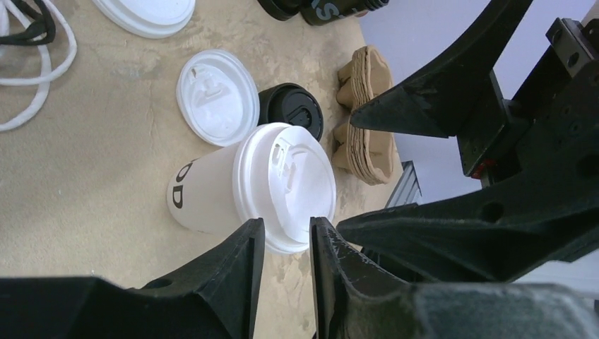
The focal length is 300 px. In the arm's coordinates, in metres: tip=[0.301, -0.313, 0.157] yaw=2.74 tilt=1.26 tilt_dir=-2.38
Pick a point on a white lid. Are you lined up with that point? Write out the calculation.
White lid: at (217, 91)
Spot straight below the gripper: (147, 230)
Gap right in the picture ≈ 0.047 m
Gap up in the picture ≈ 0.136 m
Picture right, in the arm's axes = (cos(yaw), sin(yaw)) = (cos(2.74), sin(2.74)) = (-0.920, 0.391)
Picture up, in the arm's axes = (-sin(yaw), cos(yaw)) = (-0.391, -0.920)
Move = gap right × picture right + gap up × picture up = 0.047 × (-0.920, 0.391) + 0.136 × (-0.391, -0.920) = (-0.096, -0.107) m
Goal = tip + move = (0.301, -0.313) + (-0.096, -0.107) = (0.205, -0.420) m
Length of the move = √((-0.096)² + (-0.107)²) = 0.144 m
Lined up (within 0.02 m)? 0.144 ≥ 0.02, so no
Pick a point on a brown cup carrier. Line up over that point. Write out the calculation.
Brown cup carrier: at (362, 155)
Spot straight below the gripper: (147, 230)
Gap right in the picture ≈ 0.244 m
Gap up in the picture ≈ 0.107 m
Picture right, in the arm's axes = (cos(yaw), sin(yaw)) = (cos(2.74), sin(2.74)) = (-0.920, 0.391)
Picture up, in the arm's axes = (-sin(yaw), cos(yaw)) = (-0.391, -0.920)
Move = gap right × picture right + gap up × picture up = 0.244 × (-0.920, 0.391) + 0.107 × (-0.391, -0.920) = (-0.266, -0.003) m
Goal = tip + move = (0.301, -0.313) + (-0.266, -0.003) = (0.035, -0.316) m
Length of the move = √((-0.266)² + (-0.003)²) = 0.266 m
Lined up already (within 0.02 m)? 0.266 ≥ 0.02, so no
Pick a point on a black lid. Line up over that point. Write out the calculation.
Black lid: at (289, 106)
Spot straight below the gripper: (147, 230)
Gap right in the picture ≈ 0.117 m
Gap up in the picture ≈ 0.137 m
Picture right, in the arm's axes = (cos(yaw), sin(yaw)) = (cos(2.74), sin(2.74)) = (-0.920, 0.391)
Picture up, in the arm's axes = (-sin(yaw), cos(yaw)) = (-0.391, -0.920)
Move = gap right × picture right + gap up × picture up = 0.117 × (-0.920, 0.391) + 0.137 × (-0.391, -0.920) = (-0.161, -0.080) m
Goal = tip + move = (0.301, -0.313) + (-0.161, -0.080) = (0.140, -0.393) m
Length of the move = √((-0.161)² + (-0.080)²) = 0.180 m
Lined up already (within 0.02 m)? 0.180 ≥ 0.02, so no
